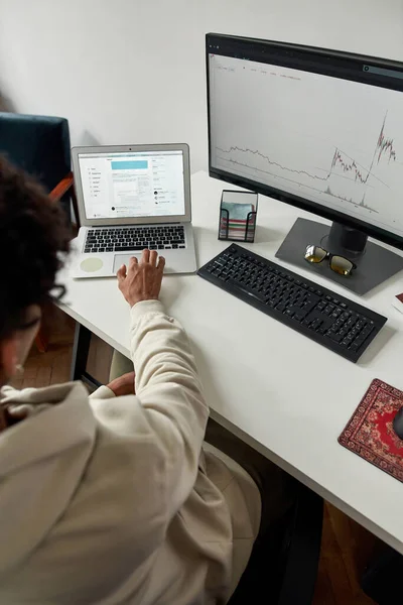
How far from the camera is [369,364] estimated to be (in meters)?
0.90

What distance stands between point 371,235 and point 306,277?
173mm

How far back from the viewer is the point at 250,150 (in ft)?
3.66

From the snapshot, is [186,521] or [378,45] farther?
[378,45]

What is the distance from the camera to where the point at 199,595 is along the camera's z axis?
680mm

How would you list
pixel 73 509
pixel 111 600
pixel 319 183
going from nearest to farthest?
pixel 73 509
pixel 111 600
pixel 319 183

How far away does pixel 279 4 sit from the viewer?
1.18 metres

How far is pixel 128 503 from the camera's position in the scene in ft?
1.52

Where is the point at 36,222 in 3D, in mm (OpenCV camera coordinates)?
(-158, -77, 431)

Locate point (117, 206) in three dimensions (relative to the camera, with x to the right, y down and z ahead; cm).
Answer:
(-22, -26, 119)

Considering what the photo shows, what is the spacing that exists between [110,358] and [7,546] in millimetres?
1423

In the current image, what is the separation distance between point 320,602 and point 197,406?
0.91 m

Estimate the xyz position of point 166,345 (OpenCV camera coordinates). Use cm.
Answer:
(-6, 8, 82)

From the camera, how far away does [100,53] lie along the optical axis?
165 cm

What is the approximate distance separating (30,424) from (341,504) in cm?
52

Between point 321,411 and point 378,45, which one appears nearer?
point 321,411

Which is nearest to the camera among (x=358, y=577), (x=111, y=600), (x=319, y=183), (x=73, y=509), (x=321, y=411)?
(x=73, y=509)

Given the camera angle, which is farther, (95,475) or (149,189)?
(149,189)

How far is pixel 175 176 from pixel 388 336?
25.4 inches

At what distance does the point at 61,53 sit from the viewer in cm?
178

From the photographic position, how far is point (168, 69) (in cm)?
150

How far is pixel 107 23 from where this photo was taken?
1542 mm

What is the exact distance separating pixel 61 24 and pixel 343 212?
135 cm
